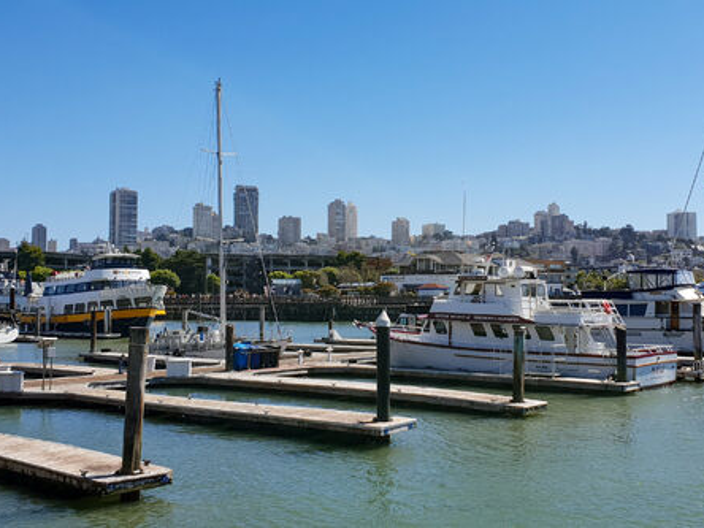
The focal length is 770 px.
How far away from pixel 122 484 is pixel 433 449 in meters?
7.48

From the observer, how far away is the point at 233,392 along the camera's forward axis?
88.3ft

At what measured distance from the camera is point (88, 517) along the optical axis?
508 inches

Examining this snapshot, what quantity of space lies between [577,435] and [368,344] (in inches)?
1005

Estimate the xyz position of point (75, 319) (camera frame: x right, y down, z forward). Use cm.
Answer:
(-2145, 431, 6024)

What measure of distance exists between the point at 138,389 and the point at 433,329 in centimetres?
1938

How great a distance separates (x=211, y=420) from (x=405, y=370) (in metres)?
11.5

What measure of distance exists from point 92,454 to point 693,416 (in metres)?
16.4

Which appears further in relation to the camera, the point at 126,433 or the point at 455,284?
the point at 455,284

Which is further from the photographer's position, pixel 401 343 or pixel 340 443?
pixel 401 343

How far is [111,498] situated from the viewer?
1369 cm

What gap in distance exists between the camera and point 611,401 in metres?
24.1

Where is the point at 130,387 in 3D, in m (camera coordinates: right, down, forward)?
(-3.72, 2.08, 13.06)

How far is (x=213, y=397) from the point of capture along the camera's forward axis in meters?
26.1

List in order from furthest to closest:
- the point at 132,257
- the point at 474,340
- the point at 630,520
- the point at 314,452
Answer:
the point at 132,257 > the point at 474,340 > the point at 314,452 > the point at 630,520

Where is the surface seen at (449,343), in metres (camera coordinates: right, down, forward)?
(3.85, 3.13, 30.42)

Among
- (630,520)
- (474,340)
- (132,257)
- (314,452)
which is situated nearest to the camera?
(630,520)

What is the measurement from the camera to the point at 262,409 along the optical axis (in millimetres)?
19900

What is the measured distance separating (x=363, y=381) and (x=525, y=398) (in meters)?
8.11

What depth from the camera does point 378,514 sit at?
43.9 ft

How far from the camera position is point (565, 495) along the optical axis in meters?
14.2

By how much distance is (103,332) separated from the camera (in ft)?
190

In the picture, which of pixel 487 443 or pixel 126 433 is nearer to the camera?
pixel 126 433
